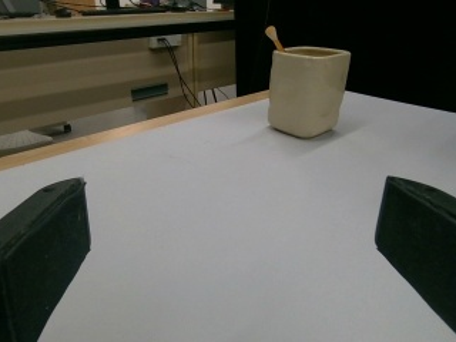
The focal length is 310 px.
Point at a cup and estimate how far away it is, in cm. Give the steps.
Location: (309, 69)
Opposite edges: (270, 87), (342, 96)
Size in pixels = sqrt((342 - 270)^2 + (96 - 87)^2) = 73 px
True size: about 9.6 cm
Distance = focal length * true size / size in pixels = 310 * 9.6 / 73 = 40.8 cm
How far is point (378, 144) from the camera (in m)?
0.403
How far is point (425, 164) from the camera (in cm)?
35.3
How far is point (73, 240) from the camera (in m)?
0.085
